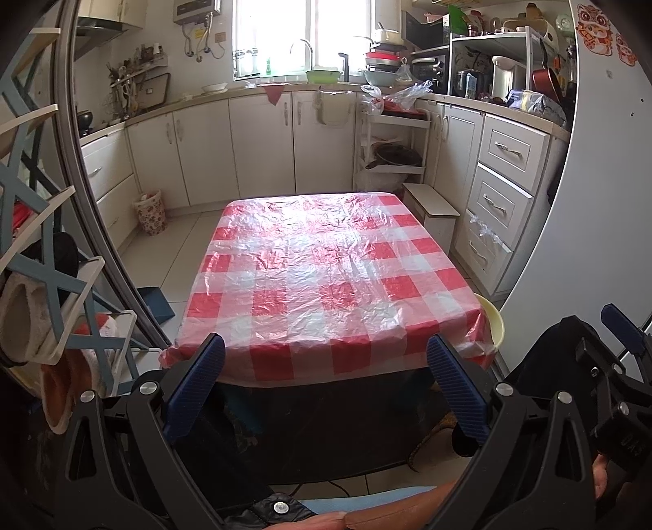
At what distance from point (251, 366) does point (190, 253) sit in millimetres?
1116

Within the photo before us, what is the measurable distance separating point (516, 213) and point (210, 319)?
935 mm

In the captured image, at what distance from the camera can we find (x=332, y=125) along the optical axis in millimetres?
1298

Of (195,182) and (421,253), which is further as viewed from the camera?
(195,182)

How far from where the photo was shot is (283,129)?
129.5 cm

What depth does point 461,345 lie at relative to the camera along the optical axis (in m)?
0.332

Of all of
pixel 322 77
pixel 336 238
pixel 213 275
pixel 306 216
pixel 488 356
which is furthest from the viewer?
pixel 322 77

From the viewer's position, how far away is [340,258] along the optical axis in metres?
0.481

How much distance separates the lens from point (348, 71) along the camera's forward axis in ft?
4.714

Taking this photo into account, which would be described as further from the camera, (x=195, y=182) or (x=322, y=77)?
(x=195, y=182)

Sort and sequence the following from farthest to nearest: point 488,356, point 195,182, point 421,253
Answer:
1. point 195,182
2. point 421,253
3. point 488,356

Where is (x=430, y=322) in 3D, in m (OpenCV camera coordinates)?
(0.159, 0.086, 0.347)

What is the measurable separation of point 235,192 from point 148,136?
730 mm

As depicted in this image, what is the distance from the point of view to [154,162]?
4.117 ft

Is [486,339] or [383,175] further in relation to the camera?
[383,175]

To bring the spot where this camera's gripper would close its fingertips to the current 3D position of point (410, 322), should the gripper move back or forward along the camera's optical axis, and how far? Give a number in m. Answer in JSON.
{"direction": "forward", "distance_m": 0.219}

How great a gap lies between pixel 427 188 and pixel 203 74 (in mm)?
1824

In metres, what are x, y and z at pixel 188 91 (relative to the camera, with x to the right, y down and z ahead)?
(-1.059, -1.346, 1.384)

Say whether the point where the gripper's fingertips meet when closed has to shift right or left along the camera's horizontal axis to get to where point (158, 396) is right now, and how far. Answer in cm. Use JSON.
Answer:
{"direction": "left", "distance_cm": 5.6}

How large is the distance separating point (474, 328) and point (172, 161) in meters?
1.712

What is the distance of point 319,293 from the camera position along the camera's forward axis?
16.04 inches

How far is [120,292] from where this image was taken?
1.742 feet

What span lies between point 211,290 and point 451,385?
40.4 centimetres

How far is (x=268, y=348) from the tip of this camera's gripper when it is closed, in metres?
0.215

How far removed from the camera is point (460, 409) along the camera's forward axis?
0.239 feet

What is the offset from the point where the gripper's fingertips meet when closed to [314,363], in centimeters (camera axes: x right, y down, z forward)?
(-1.4, 10.0, 19.3)

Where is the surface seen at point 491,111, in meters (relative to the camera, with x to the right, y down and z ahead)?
(0.635, -0.585, 0.663)
